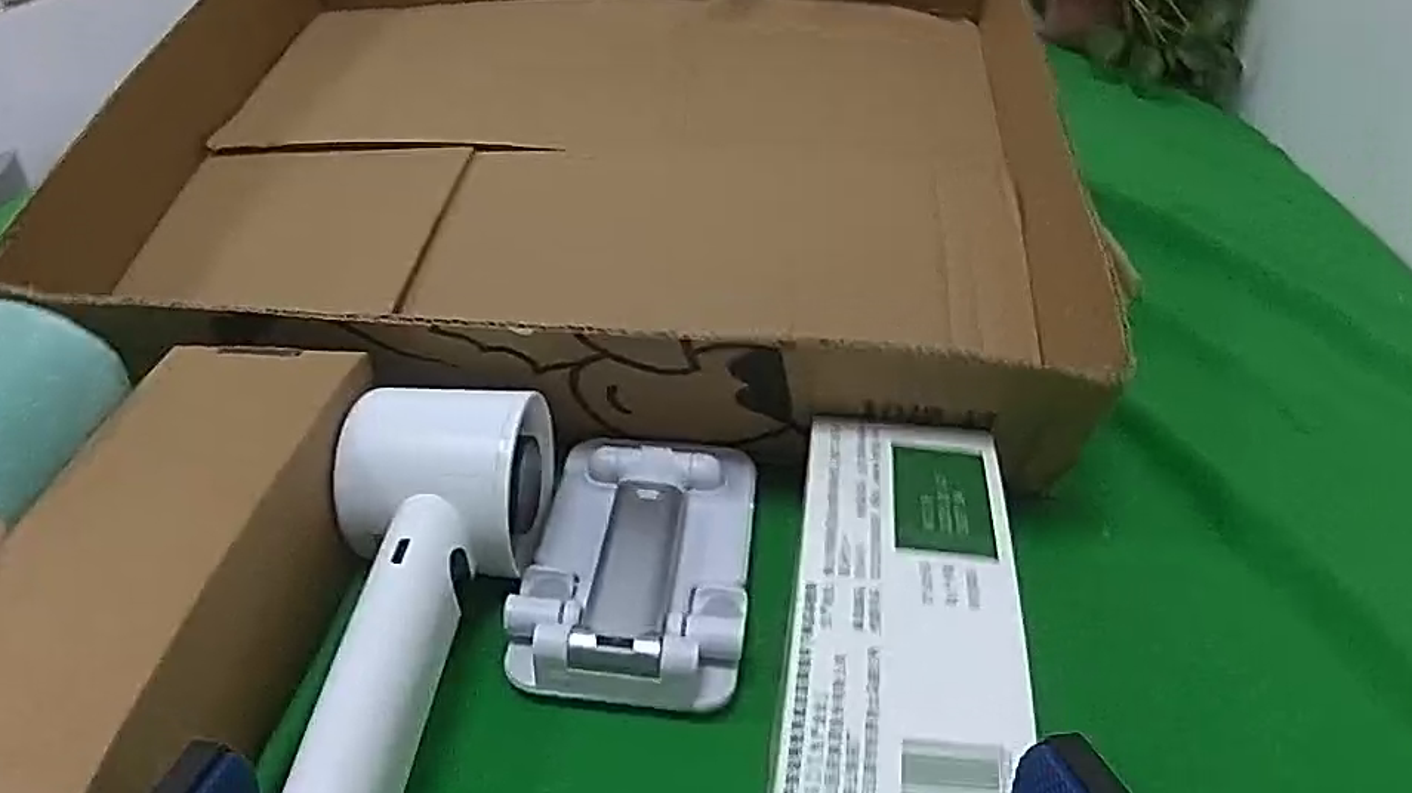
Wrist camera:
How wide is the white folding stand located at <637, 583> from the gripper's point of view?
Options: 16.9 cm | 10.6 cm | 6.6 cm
6.6 cm
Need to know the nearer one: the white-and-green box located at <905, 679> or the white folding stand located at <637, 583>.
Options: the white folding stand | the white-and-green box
the white-and-green box
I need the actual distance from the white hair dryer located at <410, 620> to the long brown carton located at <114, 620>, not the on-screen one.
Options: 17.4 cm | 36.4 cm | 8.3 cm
8.3 cm
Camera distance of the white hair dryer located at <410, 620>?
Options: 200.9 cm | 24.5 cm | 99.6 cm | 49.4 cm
24.5 cm
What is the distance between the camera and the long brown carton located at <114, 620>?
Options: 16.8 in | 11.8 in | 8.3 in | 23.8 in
8.3 in
